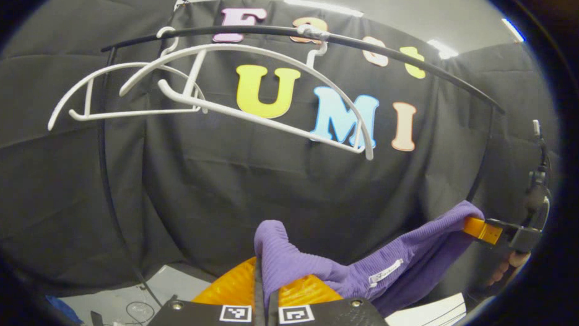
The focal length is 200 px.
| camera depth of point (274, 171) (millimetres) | 920 |
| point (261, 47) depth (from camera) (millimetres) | 869 |
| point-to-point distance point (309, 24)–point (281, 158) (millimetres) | 874 |
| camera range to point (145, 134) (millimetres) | 871 |
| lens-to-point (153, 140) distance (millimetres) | 878 |
